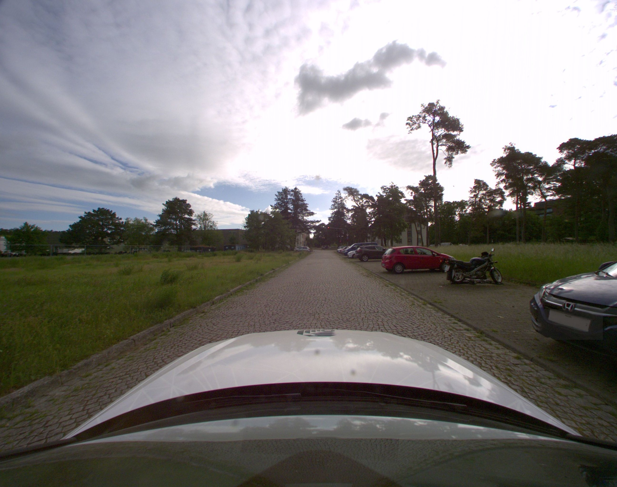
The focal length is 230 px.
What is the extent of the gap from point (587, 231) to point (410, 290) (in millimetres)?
114412

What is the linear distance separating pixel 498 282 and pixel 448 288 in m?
2.02

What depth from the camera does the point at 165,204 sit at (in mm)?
79309

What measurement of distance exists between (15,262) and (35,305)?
23.2 metres

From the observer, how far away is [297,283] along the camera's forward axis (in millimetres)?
9627

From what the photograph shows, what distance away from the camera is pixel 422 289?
26.5ft

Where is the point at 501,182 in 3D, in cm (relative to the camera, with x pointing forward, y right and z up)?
(4562, 3735, 1171)

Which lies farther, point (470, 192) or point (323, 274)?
point (470, 192)

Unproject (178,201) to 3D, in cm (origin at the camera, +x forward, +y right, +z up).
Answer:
(7836, -4559, 1356)

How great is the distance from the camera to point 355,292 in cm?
745

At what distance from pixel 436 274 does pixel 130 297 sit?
1270 cm

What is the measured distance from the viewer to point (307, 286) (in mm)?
8965

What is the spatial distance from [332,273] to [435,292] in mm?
6309

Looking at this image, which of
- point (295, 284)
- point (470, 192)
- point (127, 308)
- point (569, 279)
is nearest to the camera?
point (569, 279)

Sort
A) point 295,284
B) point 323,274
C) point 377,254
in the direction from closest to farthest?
point 295,284
point 323,274
point 377,254

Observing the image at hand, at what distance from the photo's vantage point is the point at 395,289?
830 centimetres

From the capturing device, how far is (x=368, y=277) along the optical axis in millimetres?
11480

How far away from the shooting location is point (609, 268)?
350cm

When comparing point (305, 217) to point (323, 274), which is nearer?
point (323, 274)

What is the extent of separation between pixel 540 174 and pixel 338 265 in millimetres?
49240

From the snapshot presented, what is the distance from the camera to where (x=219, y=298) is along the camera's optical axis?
24.3 feet

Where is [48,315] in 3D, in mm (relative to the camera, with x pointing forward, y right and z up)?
(4396, -5026, -1388)

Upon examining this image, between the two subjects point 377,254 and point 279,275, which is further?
point 377,254
